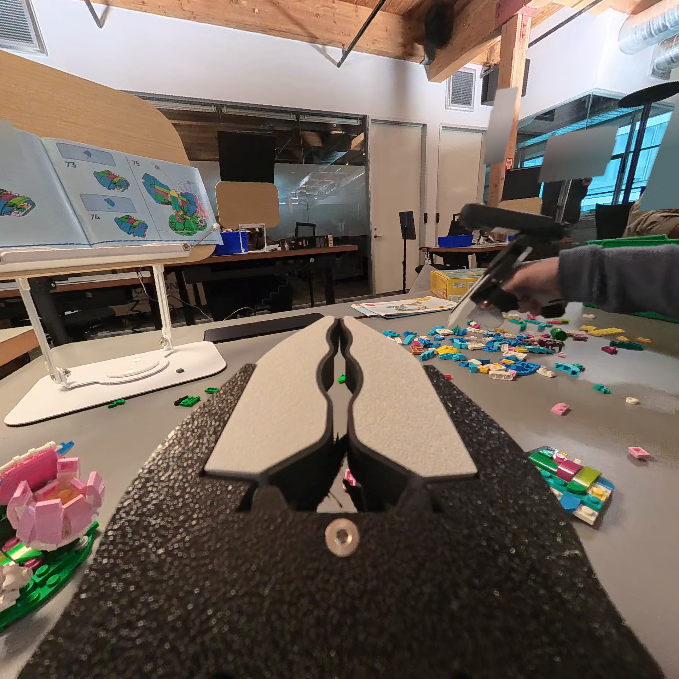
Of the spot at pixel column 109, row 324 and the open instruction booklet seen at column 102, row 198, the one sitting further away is the spot at pixel column 109, row 324.
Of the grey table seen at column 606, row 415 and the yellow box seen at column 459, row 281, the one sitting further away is the yellow box.
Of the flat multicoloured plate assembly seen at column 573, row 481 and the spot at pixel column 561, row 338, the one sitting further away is the spot at pixel column 561, row 338.
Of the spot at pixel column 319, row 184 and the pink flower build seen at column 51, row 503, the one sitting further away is the spot at pixel column 319, row 184.
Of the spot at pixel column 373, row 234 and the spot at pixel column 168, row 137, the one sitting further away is the spot at pixel column 373, row 234.
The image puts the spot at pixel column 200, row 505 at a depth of 2 inches.
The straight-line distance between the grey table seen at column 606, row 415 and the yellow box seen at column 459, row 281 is 19 inches.
